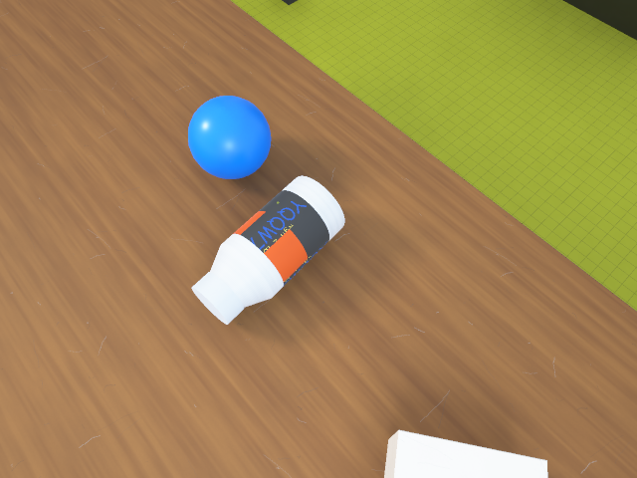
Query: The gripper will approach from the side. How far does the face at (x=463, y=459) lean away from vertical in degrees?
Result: 90
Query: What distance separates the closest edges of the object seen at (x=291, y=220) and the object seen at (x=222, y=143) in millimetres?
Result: 29
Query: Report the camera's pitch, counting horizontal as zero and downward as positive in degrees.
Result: 61
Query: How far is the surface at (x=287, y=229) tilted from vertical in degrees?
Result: 70
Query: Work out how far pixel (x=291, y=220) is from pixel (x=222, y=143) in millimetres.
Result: 72
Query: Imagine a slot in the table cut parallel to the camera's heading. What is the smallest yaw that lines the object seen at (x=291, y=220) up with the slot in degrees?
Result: 41
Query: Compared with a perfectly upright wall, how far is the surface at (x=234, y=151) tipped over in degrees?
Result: 29
